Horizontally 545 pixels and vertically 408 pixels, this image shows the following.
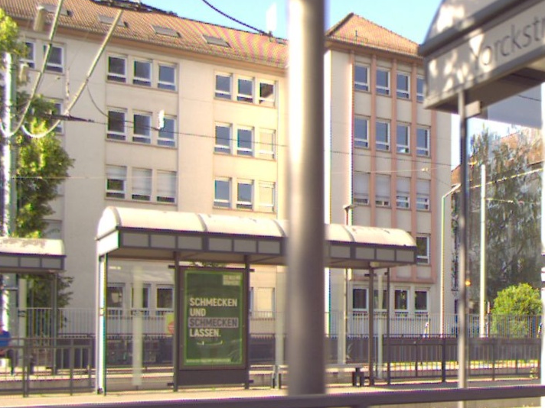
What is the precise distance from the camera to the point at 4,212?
3225cm

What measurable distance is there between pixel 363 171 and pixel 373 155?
46.3 inches

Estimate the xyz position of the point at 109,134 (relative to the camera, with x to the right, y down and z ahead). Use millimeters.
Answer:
(-9148, -3671, 45913)

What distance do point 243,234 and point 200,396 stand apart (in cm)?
292

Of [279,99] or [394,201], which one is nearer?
[279,99]

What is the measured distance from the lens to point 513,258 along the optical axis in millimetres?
53391

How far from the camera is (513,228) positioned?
2034 inches

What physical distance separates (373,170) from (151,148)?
43.2ft

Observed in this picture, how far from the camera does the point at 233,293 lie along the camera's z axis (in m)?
14.7

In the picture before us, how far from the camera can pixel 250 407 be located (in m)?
11.4

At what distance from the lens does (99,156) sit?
45.2 m

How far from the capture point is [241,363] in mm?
14430

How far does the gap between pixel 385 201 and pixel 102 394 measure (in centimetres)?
3519

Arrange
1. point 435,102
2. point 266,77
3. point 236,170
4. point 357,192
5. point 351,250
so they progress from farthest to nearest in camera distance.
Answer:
point 236,170
point 357,192
point 351,250
point 435,102
point 266,77

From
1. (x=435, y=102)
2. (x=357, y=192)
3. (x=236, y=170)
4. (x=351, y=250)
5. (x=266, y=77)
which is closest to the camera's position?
(x=266, y=77)

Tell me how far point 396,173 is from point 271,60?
44.9m

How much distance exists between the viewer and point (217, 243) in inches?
503

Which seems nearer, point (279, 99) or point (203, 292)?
point (279, 99)

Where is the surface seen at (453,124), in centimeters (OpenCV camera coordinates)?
(93, -39, 384)

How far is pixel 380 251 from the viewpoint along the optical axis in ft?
46.0

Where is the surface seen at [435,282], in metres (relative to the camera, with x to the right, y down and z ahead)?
(10.20, 4.67, 46.22)

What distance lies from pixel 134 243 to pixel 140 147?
3465 centimetres

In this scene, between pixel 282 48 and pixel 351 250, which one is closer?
pixel 282 48
